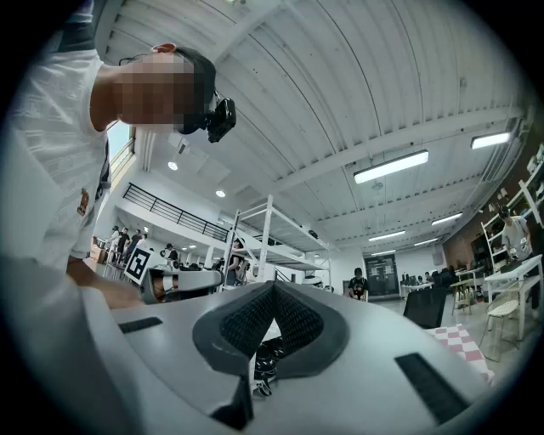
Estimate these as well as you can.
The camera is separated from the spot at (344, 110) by 121.0 cm.
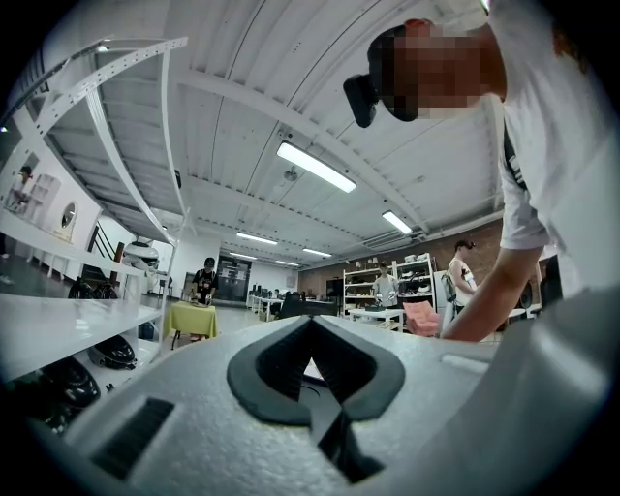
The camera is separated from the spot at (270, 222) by 389.5 cm.
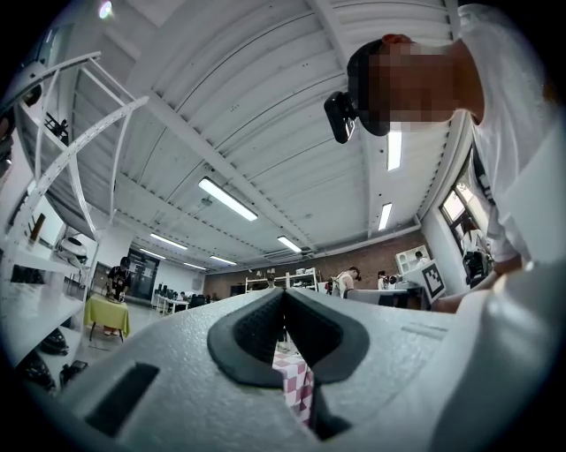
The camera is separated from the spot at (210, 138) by 152.4 cm.
